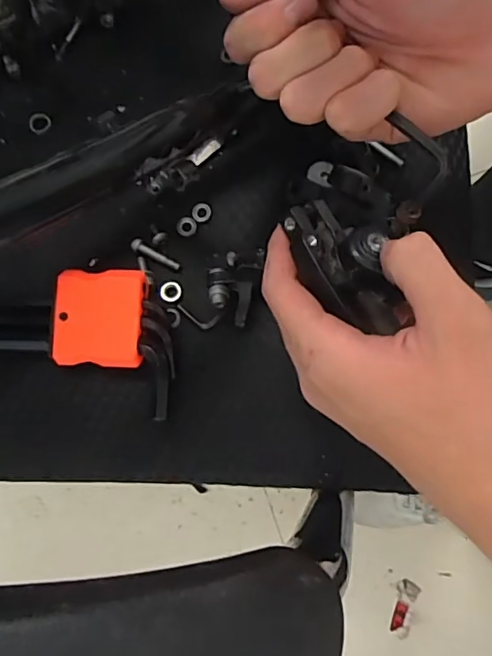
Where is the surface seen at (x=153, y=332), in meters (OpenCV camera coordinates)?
(-0.052, 0.002, 0.303)

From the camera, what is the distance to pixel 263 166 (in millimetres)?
328

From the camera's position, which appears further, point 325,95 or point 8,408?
point 8,408

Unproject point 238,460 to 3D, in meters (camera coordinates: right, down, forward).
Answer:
(-0.004, 0.076, 0.313)

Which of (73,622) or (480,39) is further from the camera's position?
(480,39)

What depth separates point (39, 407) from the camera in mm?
325

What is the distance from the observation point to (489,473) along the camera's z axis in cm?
18.7

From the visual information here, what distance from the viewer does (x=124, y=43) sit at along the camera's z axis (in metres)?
0.34

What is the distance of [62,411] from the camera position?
32.5cm

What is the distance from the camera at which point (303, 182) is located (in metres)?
0.32

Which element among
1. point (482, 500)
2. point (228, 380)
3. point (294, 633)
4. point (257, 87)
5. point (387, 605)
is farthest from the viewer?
point (387, 605)

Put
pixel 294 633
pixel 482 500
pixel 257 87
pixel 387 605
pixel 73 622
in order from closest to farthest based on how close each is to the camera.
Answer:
pixel 73 622 < pixel 294 633 < pixel 482 500 < pixel 257 87 < pixel 387 605

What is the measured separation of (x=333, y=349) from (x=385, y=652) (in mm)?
670

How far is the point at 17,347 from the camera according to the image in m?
0.31

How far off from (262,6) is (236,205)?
136 millimetres

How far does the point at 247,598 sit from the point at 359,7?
0.21 m

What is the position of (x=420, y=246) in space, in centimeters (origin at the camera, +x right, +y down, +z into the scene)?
(6.5, -3.0, 19.2)

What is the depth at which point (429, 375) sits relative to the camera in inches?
7.36

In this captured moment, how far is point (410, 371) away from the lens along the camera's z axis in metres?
0.19

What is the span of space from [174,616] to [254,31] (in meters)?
0.20

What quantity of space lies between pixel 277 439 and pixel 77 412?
121 millimetres

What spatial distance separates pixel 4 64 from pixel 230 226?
19.2cm

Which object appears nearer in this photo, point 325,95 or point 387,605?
point 325,95
